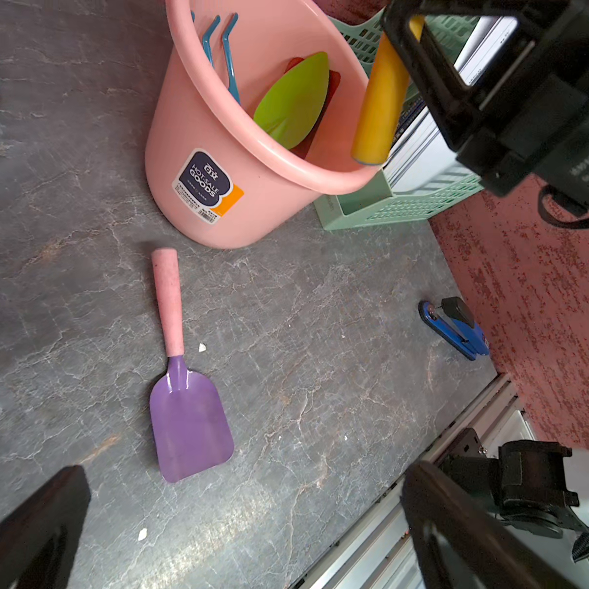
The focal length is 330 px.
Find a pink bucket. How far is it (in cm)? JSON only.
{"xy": [227, 182], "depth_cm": 27.8}
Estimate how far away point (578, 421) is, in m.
0.605
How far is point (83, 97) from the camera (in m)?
0.373
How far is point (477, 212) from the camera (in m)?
0.665
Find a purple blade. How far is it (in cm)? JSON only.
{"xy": [188, 420], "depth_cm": 31.4}
